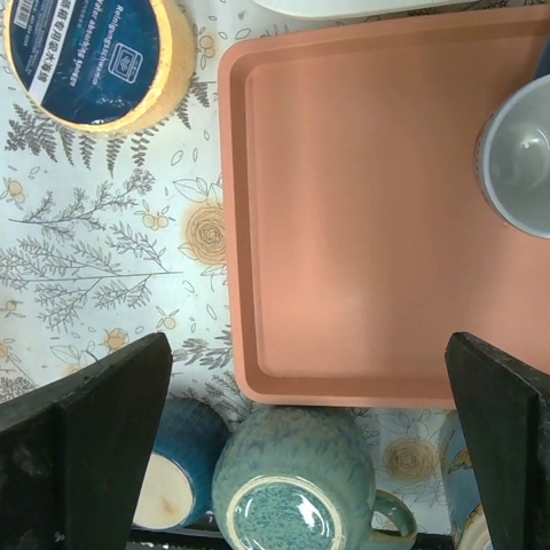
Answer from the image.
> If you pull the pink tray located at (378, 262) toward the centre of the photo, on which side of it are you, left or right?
Left
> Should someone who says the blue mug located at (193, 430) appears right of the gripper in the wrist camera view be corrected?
Yes
